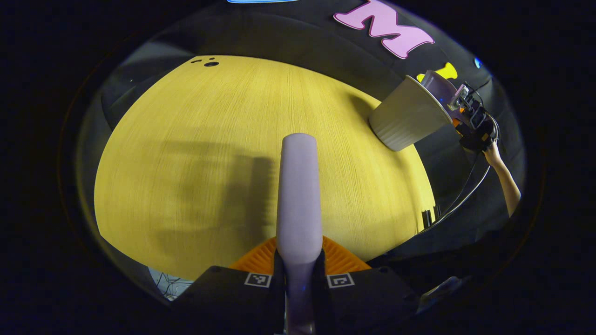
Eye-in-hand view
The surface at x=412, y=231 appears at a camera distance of 31.0 cm.
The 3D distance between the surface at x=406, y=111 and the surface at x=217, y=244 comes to 51.8 cm.
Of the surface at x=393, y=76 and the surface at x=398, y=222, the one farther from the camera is the surface at x=393, y=76.
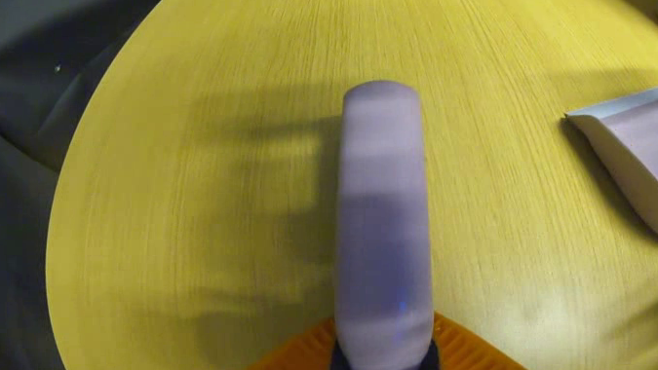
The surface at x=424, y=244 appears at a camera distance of 11.3 cm.
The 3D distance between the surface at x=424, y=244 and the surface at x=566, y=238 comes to 10.2 cm.
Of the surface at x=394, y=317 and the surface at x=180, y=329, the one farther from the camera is the surface at x=180, y=329.
